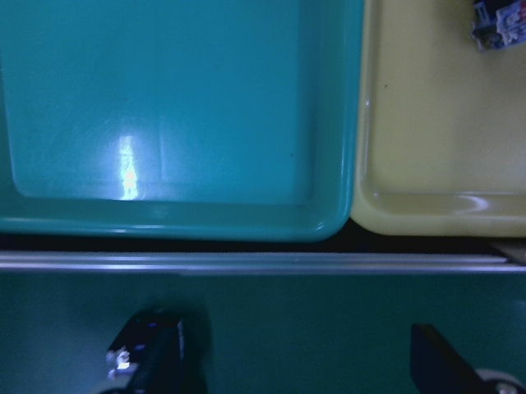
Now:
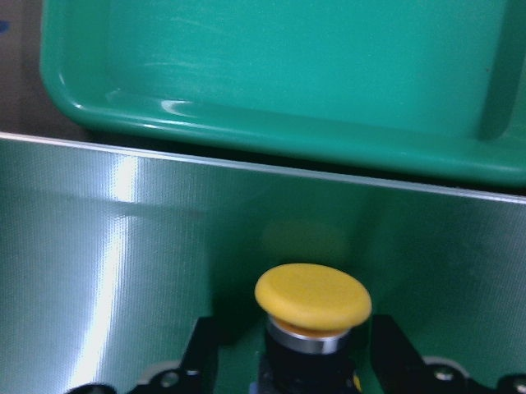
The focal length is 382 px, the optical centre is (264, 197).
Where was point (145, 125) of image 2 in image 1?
[43, 228]
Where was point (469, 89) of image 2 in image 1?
[283, 169]
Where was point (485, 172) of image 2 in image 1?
[288, 236]
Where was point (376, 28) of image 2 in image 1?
[207, 133]
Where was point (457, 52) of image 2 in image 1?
[269, 143]
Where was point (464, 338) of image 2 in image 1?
[266, 361]
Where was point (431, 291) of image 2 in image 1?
[236, 333]
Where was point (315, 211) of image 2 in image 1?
[148, 290]
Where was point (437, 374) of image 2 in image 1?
on the gripper
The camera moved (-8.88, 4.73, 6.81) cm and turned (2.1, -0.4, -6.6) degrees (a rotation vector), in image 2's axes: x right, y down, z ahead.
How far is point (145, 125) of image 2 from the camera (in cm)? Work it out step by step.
Same point in image 1: (43, 228)
Lens distortion: small
Without the rotation = (43, 228) rotated by (-2.1, 0.4, 6.6) degrees = (43, 216)
Disparity in x = 43 - 145 = -102 px
Pixels from centre = 43 - 264 = -221 px
Depth = (focal length * move right - pixels from centre * move ahead) / disparity = (382 * (-8.88) - (-221) * 6.81) / (-102) = (-3392.16 - (-1505.01)) / (-102) = -1887.15 / (-102) = 18.5 cm
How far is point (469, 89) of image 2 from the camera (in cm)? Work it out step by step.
Same point in image 1: (283, 169)
Lens distortion: small
Without the rotation = (283, 169) rotated by (-2.1, 0.4, 6.6) degrees = (288, 186)
Disparity in x = 288 - 469 = -181 px
Pixels from centre = 288 - 264 = 24 px
Depth = (focal length * move right - pixels from centre * move ahead) / disparity = (382 * (-8.88) - 24 * 6.81) / (-181) = (-3392.16 - 163.44) / (-181) = -3555.6 / (-181) = 19.6 cm
